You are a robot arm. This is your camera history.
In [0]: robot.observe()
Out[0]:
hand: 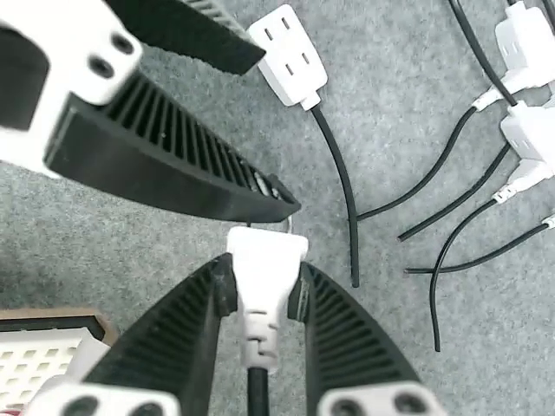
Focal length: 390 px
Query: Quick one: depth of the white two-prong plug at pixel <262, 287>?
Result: 12.1 cm from the camera.
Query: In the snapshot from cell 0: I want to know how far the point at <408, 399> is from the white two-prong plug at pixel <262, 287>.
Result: I get 5.7 cm.
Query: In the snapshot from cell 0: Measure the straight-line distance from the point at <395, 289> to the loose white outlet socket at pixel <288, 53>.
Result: Approximately 18.2 cm.
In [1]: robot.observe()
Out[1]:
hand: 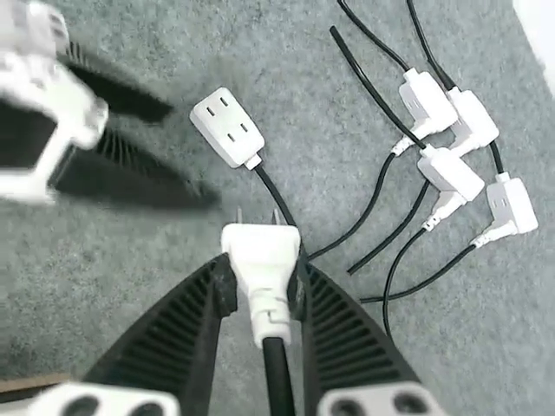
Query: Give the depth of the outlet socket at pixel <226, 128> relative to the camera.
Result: It's 26.6 cm away.
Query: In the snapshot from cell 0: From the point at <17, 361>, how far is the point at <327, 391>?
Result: About 20.8 cm.
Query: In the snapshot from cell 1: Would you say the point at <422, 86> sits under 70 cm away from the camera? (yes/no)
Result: yes
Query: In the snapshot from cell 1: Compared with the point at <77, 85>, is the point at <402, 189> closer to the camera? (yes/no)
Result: no
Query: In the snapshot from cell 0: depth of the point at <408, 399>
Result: I'd say 7.5 cm.
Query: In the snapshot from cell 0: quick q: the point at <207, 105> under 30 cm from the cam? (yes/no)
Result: yes
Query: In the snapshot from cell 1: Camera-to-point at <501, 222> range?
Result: The depth is 36.6 cm.
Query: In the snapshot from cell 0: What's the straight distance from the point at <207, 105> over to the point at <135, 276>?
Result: The distance is about 11.1 cm.
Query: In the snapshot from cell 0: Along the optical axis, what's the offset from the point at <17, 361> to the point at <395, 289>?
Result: Estimated 8.0 cm.
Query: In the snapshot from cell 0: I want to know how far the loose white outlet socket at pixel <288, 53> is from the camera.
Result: Somewhere near 22.5 cm.
